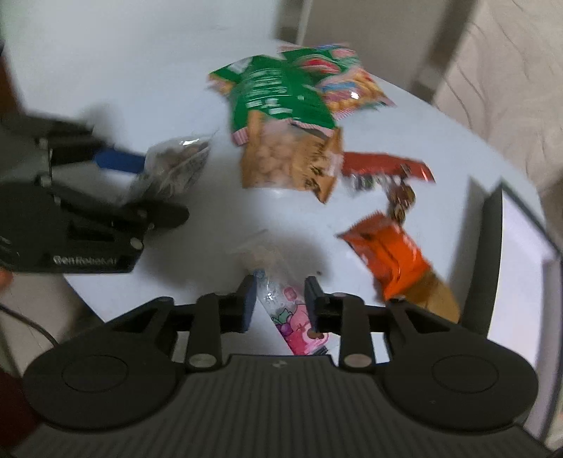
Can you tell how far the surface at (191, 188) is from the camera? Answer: About 8.4 inches
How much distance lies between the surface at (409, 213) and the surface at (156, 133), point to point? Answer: About 10.7 inches
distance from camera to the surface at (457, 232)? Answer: About 9.2 inches
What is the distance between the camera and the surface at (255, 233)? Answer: About 7.8 inches
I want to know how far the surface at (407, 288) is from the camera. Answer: About 6.9 inches
